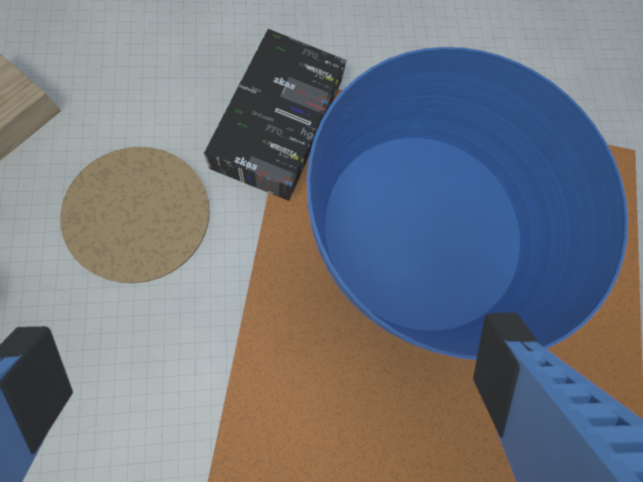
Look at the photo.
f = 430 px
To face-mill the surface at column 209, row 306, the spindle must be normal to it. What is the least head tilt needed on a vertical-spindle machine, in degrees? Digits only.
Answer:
0
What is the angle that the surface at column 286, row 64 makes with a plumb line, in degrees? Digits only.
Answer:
90
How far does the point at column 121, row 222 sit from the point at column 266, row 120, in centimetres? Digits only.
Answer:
13
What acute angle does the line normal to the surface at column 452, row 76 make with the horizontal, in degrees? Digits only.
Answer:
9
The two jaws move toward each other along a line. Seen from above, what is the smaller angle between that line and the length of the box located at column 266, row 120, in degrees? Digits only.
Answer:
67
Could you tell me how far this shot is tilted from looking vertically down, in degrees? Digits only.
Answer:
16
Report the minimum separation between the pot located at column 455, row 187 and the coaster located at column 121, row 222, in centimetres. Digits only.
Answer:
8
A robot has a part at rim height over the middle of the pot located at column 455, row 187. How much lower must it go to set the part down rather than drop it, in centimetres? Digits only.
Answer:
8
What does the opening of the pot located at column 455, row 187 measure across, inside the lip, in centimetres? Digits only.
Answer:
19
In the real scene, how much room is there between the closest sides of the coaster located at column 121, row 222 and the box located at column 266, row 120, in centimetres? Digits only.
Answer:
1
